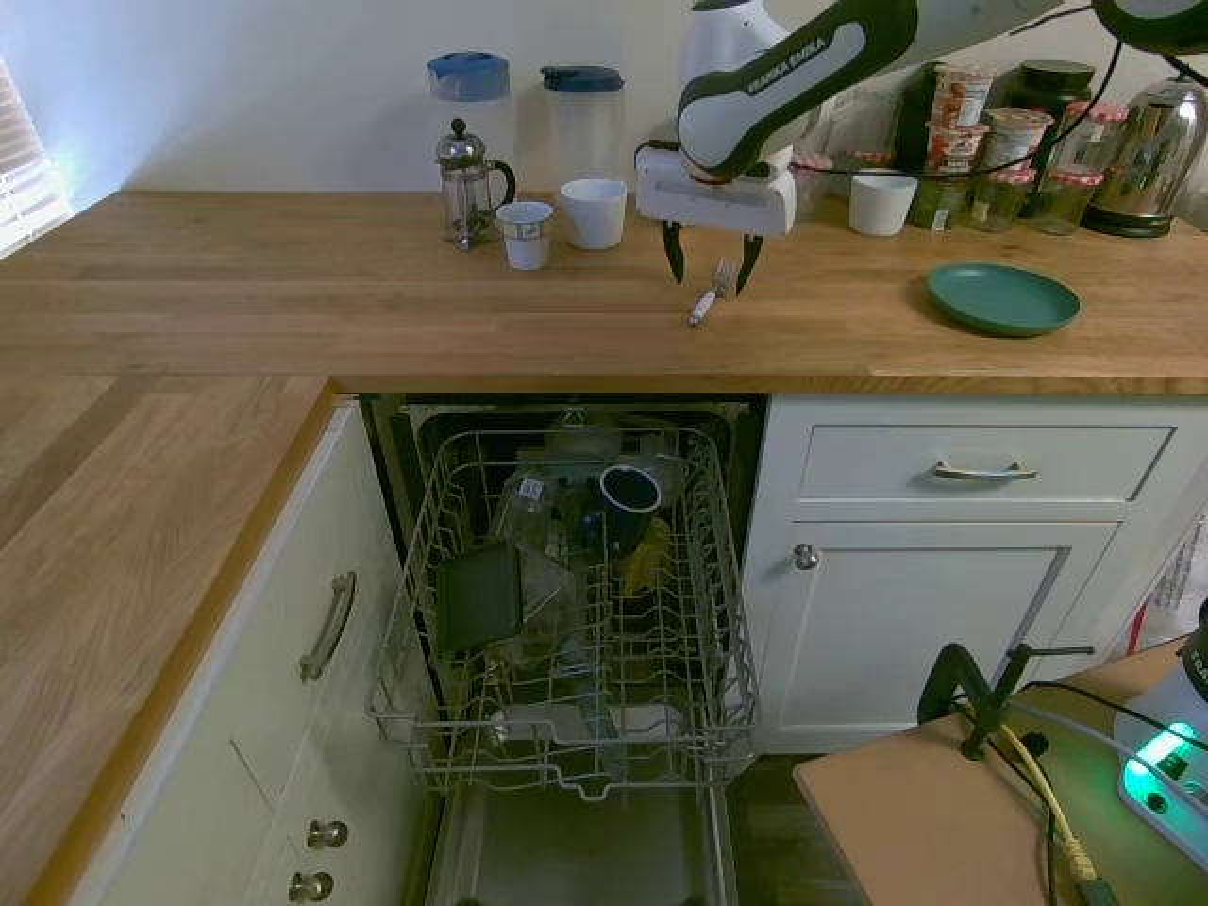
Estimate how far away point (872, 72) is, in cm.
60.6
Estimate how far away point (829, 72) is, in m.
0.613
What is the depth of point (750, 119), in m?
0.681
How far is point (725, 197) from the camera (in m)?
0.902
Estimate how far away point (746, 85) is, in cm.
66.6
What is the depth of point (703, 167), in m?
0.740
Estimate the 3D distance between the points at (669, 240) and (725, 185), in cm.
12.2
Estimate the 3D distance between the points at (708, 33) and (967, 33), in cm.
27.5
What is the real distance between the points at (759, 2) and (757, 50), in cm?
4.8
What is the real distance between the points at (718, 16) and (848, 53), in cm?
20.7
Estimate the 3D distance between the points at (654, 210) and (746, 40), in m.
0.241
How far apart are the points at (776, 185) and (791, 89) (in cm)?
21.6
